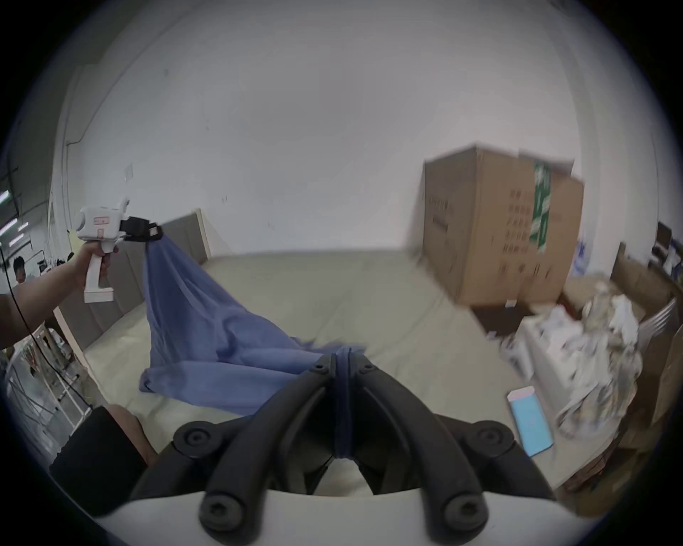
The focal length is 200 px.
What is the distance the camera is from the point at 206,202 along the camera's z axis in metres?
1.198

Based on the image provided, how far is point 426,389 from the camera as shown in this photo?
1.167ft

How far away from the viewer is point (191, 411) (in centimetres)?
29.2

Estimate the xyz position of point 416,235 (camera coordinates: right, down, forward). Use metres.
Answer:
(0.441, -0.223, 1.125)

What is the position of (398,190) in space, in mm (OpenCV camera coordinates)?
(319, -461, 1034)

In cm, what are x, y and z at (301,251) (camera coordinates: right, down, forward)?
(-25.1, -13.9, 124.1)

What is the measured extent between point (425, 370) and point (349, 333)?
226mm

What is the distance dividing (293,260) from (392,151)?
808 millimetres

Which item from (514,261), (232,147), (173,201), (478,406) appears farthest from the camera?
(173,201)

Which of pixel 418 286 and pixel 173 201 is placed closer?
pixel 418 286

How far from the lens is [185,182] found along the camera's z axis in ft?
3.743

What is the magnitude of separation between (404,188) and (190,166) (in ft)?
4.933

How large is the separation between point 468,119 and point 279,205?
4.084 ft

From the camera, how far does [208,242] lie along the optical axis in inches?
52.39

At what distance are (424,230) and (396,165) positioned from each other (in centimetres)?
39.7

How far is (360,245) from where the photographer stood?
1196 millimetres

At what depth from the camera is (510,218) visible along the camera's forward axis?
1.478 feet

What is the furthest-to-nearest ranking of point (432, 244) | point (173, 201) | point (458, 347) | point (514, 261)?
point (173, 201) → point (432, 244) → point (514, 261) → point (458, 347)

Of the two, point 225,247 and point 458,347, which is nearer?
point 458,347

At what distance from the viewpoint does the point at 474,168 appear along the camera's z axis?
1.411 feet

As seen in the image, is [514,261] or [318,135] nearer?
[514,261]

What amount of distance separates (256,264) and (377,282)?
0.690 m

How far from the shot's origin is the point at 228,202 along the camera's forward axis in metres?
1.183
